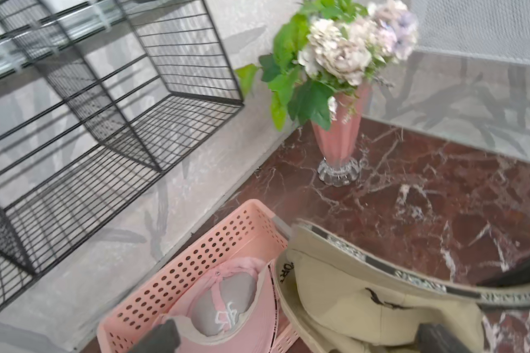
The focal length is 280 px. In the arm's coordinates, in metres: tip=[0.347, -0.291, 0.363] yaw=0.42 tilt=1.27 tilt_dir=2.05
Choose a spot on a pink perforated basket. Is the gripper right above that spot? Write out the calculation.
Pink perforated basket: pixel (201, 251)
Spot straight below the gripper: below the picture
Gap right in the picture ≈ -0.219 m
Gap up in the picture ≈ 0.230 m
Picture right, in the arm's axes = (cos(yaw), sin(yaw)) = (cos(0.42), sin(0.42)) = (0.913, 0.408)
Picture up, in the arm's axes = (-sin(yaw), cos(yaw)) = (-0.408, 0.913)
Move = gap right × picture right + gap up × picture up = -0.219 × (0.913, 0.408) + 0.230 × (-0.408, 0.913) = (-0.294, 0.121) m
Target = tip + move = (0.347, -0.291) + (-0.294, 0.121) = (0.053, -0.170) m
Distance to move = √((-0.294)² + 0.121²) = 0.318 m
Lined up (within 0.02 m)? 0.318 ≥ 0.02, so no
